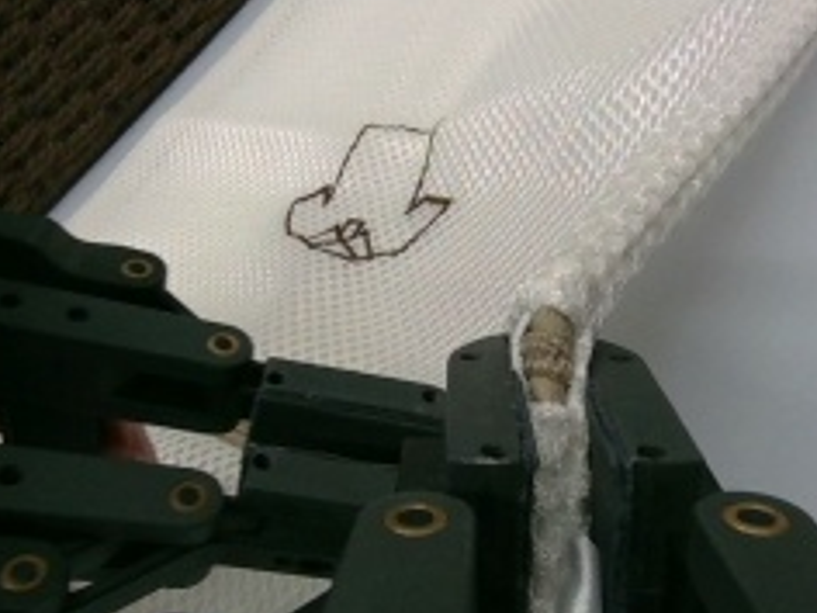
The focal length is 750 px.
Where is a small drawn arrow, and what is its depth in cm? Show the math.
Pixel: (368, 212)
Edges: (327, 251), (432, 140)
Size in the image = √((432 - 327)² + (251 - 140)²) = 153 px
Actual size ≈ 5.2 cm
Distance from the camera = focal length × actual size / size in the image = 750 × 5.2 / 153 = 25.5 cm
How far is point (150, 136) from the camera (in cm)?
31.8
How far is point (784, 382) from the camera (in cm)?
15.7
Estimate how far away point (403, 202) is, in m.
0.24
